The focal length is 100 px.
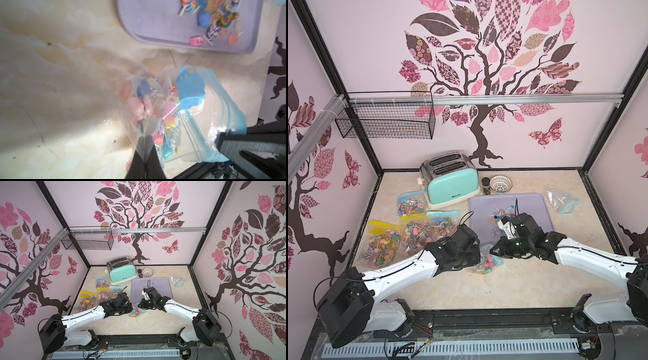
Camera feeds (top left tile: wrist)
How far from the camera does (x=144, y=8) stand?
0.125 m

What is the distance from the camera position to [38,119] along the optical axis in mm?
95

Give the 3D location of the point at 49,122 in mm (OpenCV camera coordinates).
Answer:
(-94, 33, 100)

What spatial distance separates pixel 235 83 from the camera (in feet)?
0.921

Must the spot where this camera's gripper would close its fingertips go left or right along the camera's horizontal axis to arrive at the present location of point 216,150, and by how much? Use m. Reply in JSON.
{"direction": "right", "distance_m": 0.073}

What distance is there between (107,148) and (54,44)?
12.6cm

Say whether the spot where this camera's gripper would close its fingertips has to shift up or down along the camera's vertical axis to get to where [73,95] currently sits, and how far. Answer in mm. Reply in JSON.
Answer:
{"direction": "up", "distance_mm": 42}

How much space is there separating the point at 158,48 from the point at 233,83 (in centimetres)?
26.8

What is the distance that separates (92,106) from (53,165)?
0.070 meters

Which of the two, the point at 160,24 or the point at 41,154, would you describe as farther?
the point at 160,24

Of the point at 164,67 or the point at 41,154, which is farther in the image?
the point at 164,67

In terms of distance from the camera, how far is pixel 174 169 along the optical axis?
206 mm

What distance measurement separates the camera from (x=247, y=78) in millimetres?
317

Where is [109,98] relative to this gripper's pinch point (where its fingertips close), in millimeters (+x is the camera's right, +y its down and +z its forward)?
(-42, -37, 29)

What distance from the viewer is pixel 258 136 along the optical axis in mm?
83

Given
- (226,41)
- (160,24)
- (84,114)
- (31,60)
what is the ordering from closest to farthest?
1. (31,60)
2. (84,114)
3. (160,24)
4. (226,41)

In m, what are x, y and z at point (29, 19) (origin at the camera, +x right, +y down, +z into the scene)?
(-0.095, -0.052, 0.083)

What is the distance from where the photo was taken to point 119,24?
116mm

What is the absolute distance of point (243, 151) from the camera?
0.093 m

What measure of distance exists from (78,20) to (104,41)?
28 millimetres

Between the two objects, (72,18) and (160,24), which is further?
(160,24)

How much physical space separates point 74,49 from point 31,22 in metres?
0.034

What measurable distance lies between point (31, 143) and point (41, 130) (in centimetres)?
1.3

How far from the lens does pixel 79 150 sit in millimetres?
117

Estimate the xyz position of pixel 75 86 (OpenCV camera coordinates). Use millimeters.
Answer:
(-72, 0, 106)

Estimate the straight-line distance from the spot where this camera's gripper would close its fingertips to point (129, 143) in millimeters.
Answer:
63

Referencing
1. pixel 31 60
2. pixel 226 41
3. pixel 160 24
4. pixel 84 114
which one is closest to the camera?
pixel 31 60
